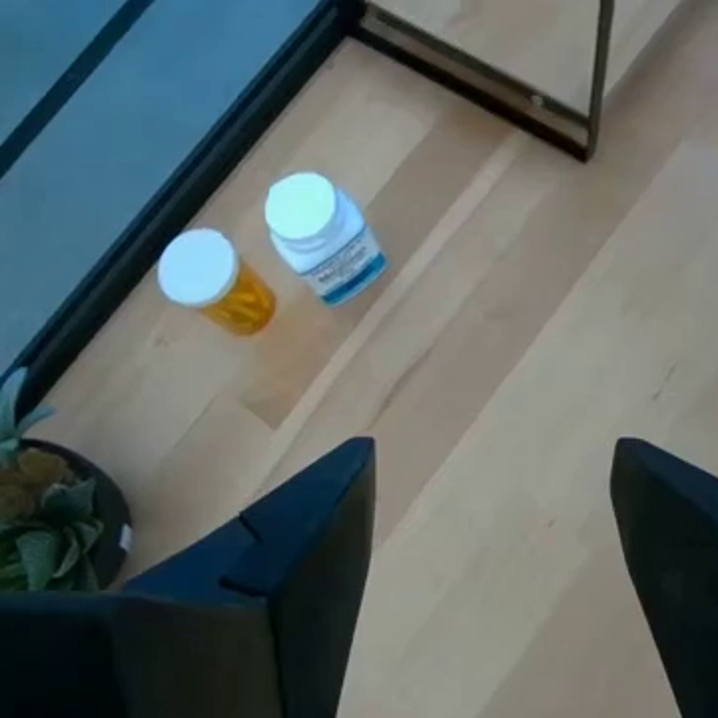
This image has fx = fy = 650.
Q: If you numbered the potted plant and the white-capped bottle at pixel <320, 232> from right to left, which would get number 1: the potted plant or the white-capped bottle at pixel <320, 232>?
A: the white-capped bottle
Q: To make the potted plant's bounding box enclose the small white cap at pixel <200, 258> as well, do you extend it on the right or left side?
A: right
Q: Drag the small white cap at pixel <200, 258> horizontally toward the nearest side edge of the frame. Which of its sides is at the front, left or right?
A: left
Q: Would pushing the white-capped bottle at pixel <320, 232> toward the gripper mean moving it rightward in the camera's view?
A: yes
